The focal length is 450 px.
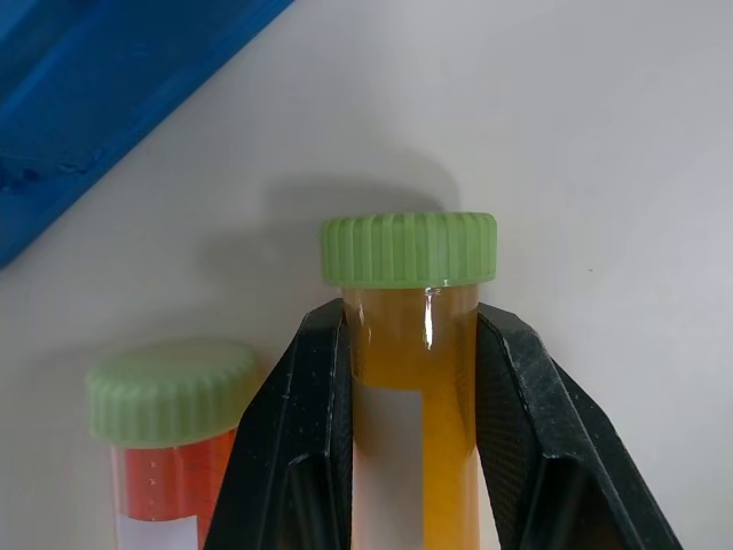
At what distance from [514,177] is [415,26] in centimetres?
3.8

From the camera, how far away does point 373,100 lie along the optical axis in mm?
98

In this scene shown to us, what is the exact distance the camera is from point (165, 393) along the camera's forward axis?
3.67 inches

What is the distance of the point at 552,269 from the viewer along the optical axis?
0.323ft

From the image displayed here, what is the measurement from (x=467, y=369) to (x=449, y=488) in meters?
0.02

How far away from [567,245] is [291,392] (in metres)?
0.07

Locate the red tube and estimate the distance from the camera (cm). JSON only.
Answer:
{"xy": [173, 434], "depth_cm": 9.3}

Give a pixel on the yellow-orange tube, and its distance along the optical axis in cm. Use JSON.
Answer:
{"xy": [415, 345], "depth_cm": 8.0}

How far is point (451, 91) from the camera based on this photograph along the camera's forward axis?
96 millimetres

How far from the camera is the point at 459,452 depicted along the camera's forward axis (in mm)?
84

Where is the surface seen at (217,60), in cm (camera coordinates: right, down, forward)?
(-3.4, -4.9, 10.1)

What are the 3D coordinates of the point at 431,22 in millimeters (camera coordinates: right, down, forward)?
(13, -54, 94)

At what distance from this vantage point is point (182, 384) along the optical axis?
94 mm

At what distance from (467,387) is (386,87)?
0.07 meters

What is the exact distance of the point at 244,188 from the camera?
0.347 feet

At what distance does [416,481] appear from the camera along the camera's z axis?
82mm

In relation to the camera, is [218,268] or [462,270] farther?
[218,268]

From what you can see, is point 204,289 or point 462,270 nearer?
point 462,270
